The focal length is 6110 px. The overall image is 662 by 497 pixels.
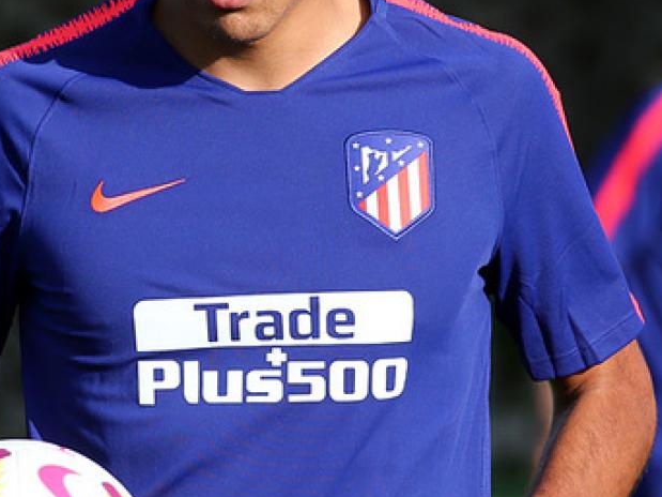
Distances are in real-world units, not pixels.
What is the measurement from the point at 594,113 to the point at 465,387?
124 feet

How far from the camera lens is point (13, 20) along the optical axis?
150 feet

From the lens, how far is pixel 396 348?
25.9 feet

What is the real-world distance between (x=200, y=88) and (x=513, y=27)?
37.8 metres

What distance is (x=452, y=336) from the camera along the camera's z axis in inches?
315

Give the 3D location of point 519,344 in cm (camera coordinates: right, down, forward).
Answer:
(25, 13, 816)

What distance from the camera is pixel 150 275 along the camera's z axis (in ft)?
25.8

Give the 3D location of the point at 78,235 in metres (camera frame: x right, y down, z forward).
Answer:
(-0.33, -0.02, 7.87)

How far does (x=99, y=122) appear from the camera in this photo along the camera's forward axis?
315 inches

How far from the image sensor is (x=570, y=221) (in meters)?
8.15

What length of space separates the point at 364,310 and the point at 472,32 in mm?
580

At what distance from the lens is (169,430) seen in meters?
7.86

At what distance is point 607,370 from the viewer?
8214 mm

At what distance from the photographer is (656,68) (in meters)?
45.7

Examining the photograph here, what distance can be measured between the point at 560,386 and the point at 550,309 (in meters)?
0.16

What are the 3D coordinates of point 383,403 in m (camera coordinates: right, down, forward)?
(0.07, 0.20, 7.89)

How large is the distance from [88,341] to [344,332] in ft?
1.10

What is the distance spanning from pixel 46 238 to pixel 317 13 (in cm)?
48
